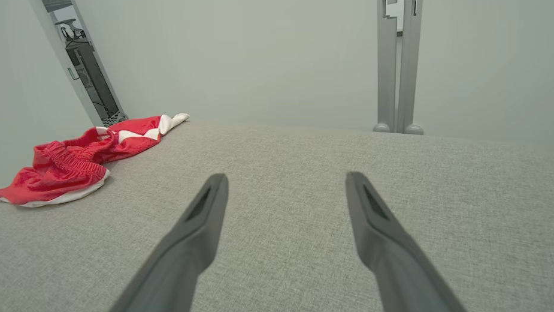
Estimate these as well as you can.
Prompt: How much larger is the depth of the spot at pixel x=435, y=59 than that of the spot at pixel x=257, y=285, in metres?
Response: 0.365 meters

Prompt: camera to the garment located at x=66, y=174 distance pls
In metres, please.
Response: 0.360 meters

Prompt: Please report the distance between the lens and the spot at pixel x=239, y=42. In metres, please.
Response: 0.767 meters

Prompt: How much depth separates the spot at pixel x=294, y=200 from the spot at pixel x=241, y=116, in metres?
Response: 0.605 meters

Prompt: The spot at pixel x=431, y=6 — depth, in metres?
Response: 0.539 meters

